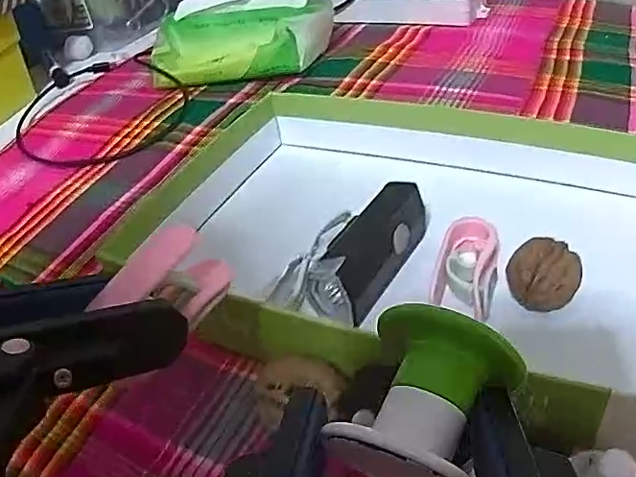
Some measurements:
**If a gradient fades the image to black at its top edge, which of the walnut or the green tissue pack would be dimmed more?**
the green tissue pack

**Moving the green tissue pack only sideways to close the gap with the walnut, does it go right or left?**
right

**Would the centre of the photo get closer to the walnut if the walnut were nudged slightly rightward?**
no

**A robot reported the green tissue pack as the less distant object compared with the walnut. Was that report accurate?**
no

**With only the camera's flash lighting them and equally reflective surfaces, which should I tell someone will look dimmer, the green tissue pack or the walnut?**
the green tissue pack

